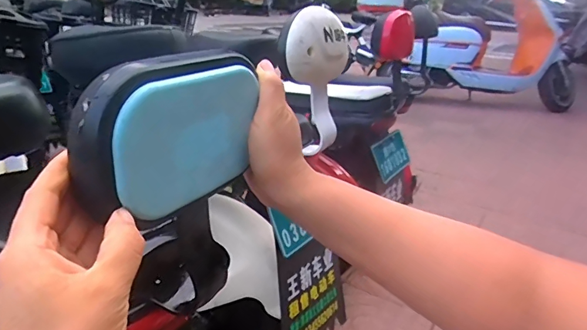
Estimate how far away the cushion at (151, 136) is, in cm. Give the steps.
Endpoints: (67, 132), (249, 132)
Actual span ≈ 13.0 cm
Span in pixels = 249 - 67 = 182 px
Focal length ≈ 440 px
Depth = focal length · actual span / span in pixels = 440 · 13.0 / 182 = 31.4 cm
